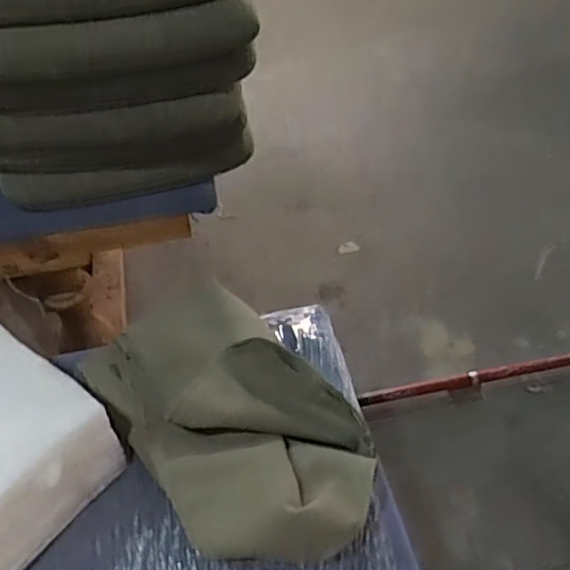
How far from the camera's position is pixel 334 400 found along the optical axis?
86.3 centimetres

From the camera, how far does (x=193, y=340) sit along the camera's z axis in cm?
100.9

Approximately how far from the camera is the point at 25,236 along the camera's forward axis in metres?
1.135

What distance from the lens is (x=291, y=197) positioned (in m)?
2.213

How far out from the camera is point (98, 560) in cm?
81.6

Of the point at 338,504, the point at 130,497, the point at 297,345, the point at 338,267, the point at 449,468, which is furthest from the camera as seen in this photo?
the point at 338,267

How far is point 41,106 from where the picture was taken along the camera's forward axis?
955 millimetres

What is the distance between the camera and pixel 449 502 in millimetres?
1436

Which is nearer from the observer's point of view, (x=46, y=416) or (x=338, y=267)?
(x=46, y=416)

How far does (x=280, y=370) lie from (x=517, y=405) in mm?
988

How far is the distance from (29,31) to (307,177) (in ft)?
4.514

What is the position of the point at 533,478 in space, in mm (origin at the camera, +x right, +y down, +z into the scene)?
(617, 480, 1577)

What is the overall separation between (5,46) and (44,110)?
0.101m

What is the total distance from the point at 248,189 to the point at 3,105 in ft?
4.385

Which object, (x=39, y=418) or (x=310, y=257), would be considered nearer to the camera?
(x=39, y=418)

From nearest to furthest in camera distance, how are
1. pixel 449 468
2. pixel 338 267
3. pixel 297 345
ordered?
1. pixel 297 345
2. pixel 449 468
3. pixel 338 267

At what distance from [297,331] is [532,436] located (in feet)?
2.851

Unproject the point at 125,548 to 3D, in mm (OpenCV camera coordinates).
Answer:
(-206, 341, 822)

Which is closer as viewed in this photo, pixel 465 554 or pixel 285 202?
pixel 465 554

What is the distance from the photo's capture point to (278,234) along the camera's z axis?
223.0cm

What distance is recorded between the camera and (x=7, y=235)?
113.5 centimetres

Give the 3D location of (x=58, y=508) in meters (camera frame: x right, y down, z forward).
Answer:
(-0.289, 0.285, 0.812)

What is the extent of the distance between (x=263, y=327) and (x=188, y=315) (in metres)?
0.121
